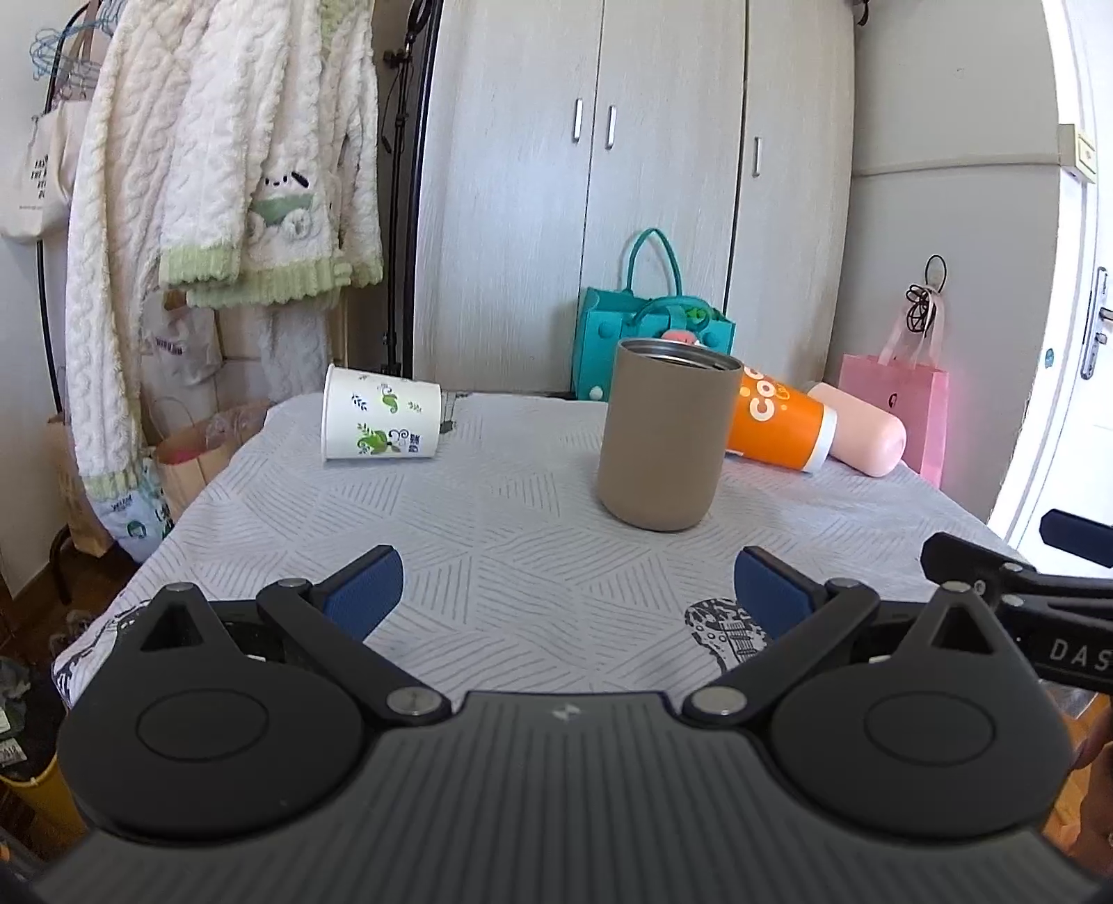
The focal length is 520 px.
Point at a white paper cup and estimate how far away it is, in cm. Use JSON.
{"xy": [381, 423], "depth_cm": 32.3}
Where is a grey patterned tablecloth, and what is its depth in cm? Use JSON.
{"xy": [486, 528], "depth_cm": 28.8}
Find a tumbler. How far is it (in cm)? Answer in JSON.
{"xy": [661, 434], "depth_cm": 27.7}
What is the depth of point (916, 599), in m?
0.245
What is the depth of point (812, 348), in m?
1.247
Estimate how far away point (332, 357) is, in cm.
110.3
